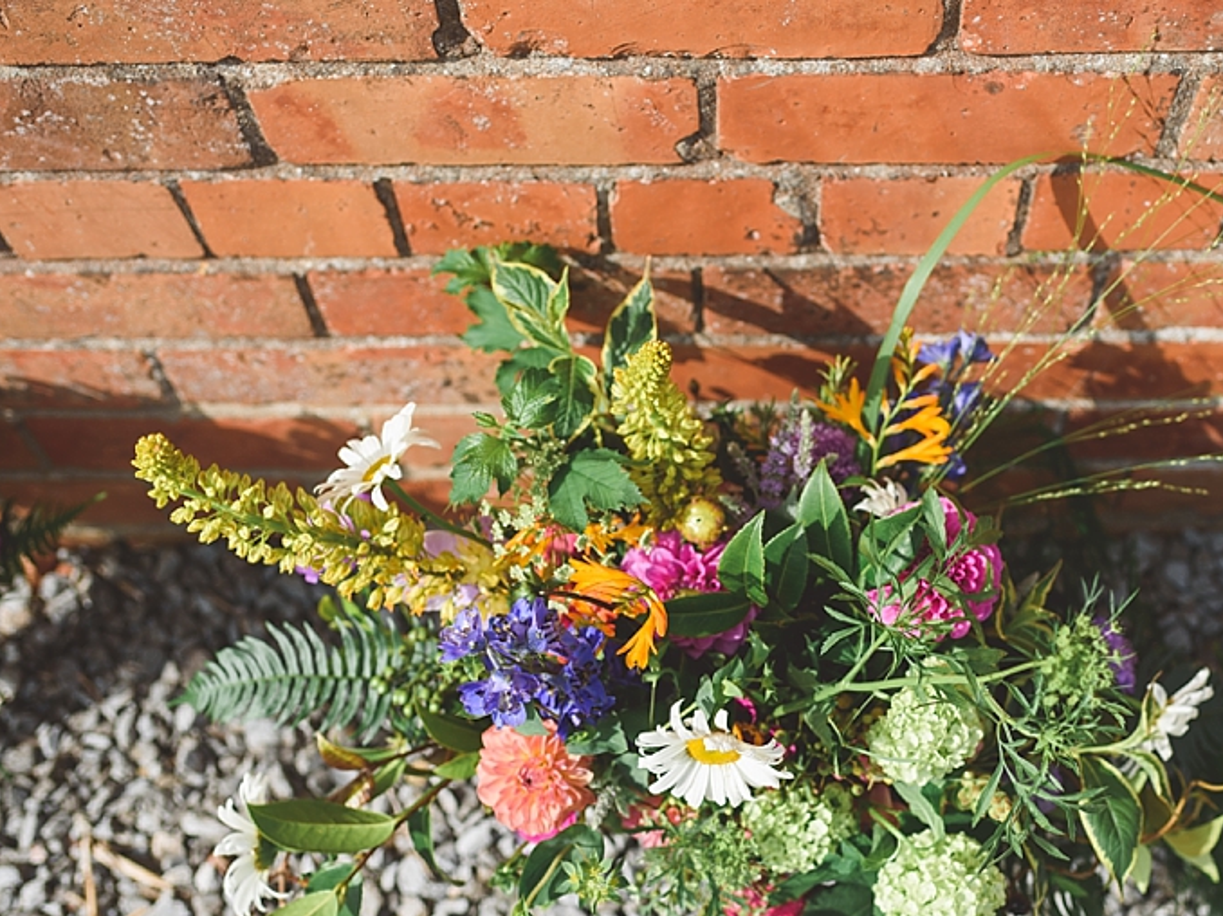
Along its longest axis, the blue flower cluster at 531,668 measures 3.3 in.
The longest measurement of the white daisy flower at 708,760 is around 2.8 in.
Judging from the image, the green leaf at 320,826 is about 2.7 in long.
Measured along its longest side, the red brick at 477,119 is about 8.6 in.
